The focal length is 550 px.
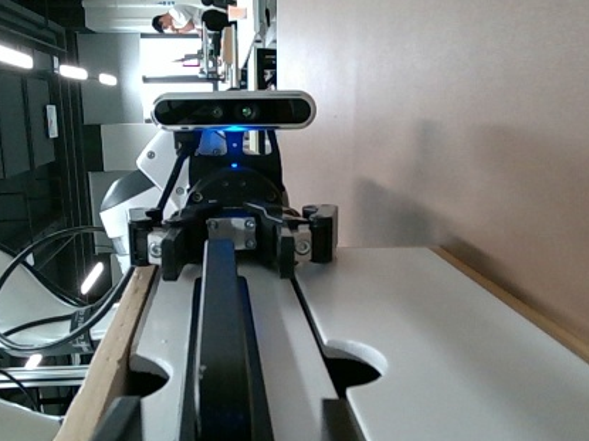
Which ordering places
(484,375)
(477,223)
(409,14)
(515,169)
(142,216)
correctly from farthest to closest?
1. (409,14)
2. (477,223)
3. (142,216)
4. (515,169)
5. (484,375)

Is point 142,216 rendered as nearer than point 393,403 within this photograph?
No

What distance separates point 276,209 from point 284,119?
66mm

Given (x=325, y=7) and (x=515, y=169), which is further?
(x=325, y=7)

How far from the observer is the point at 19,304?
483mm

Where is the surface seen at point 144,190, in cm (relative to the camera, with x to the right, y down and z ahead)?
(-13.3, -2.6, 48.1)

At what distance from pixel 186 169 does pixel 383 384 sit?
0.853ft

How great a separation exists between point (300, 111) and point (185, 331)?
17.3 centimetres

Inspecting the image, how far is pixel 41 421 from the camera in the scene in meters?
0.633

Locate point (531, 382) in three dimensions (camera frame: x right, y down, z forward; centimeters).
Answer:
(8.7, 5.9, 20.4)

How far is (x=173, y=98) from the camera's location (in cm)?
34.9

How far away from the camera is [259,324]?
0.795 ft

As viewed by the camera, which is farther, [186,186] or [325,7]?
[325,7]

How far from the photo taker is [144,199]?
48.0 centimetres

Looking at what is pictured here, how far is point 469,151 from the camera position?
0.350 metres

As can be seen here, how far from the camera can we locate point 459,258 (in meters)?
0.368

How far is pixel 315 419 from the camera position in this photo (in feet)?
0.576

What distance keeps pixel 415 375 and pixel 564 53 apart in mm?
161

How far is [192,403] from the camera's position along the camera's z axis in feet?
0.581

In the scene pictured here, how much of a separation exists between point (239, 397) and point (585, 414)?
12.3 centimetres

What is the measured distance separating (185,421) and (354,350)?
0.087 meters

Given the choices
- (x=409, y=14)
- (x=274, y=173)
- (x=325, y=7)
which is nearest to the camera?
(x=274, y=173)

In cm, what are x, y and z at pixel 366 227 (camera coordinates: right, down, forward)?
(7.6, 0.8, 58.9)
